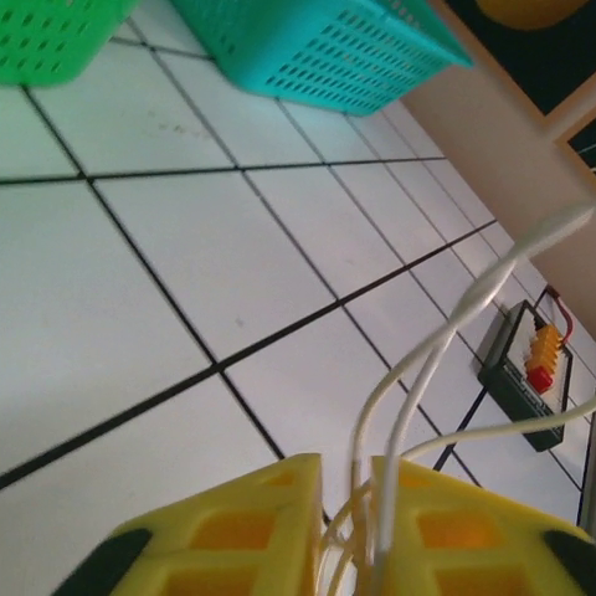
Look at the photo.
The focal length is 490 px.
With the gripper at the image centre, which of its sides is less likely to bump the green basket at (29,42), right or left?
right
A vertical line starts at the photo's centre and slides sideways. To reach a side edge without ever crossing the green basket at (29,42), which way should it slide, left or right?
right
